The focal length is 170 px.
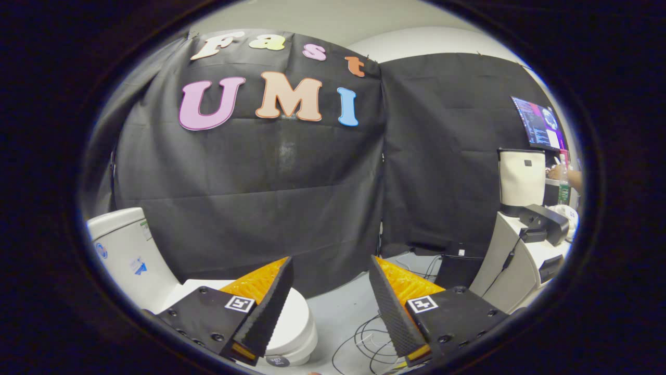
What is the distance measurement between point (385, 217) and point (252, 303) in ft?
4.257

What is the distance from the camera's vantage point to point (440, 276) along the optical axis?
537mm

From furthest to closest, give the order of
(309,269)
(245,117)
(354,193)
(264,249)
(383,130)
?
(383,130)
(354,193)
(309,269)
(264,249)
(245,117)

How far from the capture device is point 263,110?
0.617 meters

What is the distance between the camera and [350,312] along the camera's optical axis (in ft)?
2.196

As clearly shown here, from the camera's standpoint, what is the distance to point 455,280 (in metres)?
0.487

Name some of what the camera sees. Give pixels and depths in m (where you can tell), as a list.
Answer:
- cream bag (521,180)
- black cloth wall (260,198): 0.689 m
- tank (119,245)
- toilet (132,260)
- white cabinet (513,271)

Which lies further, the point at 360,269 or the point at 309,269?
the point at 360,269

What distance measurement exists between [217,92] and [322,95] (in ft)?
1.859

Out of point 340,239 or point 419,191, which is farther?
point 419,191

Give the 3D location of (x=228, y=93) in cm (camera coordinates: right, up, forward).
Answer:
(-48.2, 51.6, 50.8)

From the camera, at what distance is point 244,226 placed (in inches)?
25.70

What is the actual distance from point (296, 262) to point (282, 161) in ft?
1.904

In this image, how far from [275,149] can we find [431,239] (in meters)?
1.266

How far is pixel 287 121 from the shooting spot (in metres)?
0.708

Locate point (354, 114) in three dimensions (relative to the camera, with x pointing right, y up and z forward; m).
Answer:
(0.113, 0.566, 0.940)

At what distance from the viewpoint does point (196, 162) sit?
1.660 ft

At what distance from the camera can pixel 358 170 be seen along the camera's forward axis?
40.05 inches
